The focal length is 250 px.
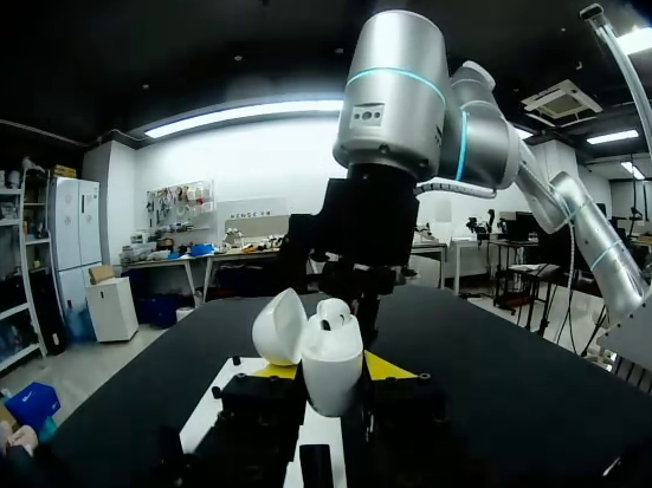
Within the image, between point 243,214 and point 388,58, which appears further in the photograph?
point 243,214

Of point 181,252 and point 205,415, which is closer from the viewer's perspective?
point 205,415

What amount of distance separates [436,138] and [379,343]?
317 millimetres

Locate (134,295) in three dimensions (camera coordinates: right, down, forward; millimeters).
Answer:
(-2331, 579, 2321)

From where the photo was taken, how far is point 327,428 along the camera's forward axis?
0.609 ft

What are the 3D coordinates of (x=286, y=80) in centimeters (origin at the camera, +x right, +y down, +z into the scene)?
(-49.9, -202.4, 258.8)

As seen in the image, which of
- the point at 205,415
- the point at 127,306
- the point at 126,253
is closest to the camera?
the point at 205,415

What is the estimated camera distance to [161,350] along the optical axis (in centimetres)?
34.9

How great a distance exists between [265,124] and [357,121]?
3.376 metres

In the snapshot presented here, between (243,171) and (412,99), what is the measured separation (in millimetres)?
3217

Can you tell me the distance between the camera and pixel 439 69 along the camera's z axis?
168mm

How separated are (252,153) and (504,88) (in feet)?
12.331

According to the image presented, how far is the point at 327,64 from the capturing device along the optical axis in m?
2.554

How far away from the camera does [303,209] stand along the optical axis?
3086 mm

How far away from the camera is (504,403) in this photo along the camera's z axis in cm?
17.4

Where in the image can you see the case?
(331, 363)

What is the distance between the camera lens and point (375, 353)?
343mm

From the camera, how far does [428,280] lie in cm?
289.4
